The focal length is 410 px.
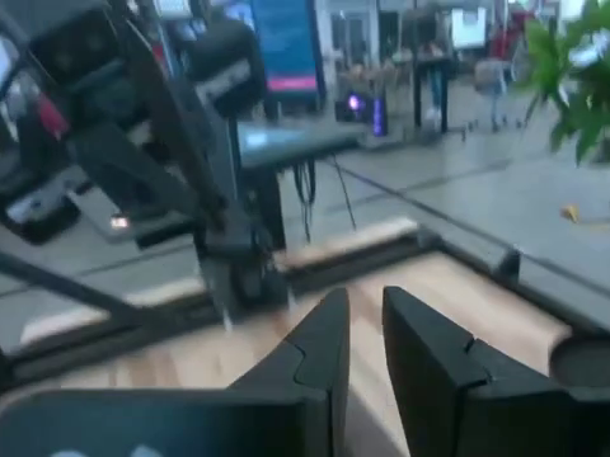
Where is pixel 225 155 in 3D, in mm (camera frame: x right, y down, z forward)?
(-108, -100, 573)

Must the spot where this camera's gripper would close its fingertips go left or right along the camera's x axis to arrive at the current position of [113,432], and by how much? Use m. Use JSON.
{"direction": "left", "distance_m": 0.033}

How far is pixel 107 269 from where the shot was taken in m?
2.979

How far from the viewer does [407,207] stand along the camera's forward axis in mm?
3285

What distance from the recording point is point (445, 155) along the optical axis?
4473mm

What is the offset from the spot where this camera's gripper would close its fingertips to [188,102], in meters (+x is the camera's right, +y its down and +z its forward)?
(-0.086, -0.095, 0.145)

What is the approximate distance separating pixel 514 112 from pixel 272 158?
17.998ft

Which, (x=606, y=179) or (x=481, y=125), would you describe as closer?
(x=606, y=179)

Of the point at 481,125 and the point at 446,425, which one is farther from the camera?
the point at 481,125

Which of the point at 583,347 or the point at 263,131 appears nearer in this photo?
the point at 583,347

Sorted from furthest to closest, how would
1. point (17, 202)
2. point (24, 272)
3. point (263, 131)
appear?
point (263, 131), point (24, 272), point (17, 202)

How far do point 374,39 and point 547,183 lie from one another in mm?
2548

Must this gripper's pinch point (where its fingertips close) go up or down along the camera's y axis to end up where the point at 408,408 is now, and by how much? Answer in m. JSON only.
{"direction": "down", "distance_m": 0.018}

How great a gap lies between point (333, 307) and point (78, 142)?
0.667ft

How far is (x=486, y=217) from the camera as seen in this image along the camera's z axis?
2.957 metres

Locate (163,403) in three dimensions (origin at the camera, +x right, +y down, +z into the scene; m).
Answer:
(-0.012, 0.015, 0.036)

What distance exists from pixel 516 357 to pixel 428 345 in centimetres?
53.0

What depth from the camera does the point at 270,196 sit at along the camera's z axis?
3.623 feet

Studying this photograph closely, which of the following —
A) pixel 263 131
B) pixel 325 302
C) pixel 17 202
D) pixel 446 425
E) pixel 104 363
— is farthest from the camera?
pixel 263 131

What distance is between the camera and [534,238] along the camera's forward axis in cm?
259.0

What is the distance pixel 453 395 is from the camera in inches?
2.40

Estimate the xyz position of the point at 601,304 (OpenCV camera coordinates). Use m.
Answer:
(1.459, 0.372, 1.937)

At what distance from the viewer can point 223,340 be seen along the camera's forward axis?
62.1 centimetres

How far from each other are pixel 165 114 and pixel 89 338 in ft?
1.715

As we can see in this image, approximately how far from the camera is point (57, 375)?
0.592m

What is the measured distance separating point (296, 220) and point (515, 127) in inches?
175.54

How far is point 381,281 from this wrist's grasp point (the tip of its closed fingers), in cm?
62.7
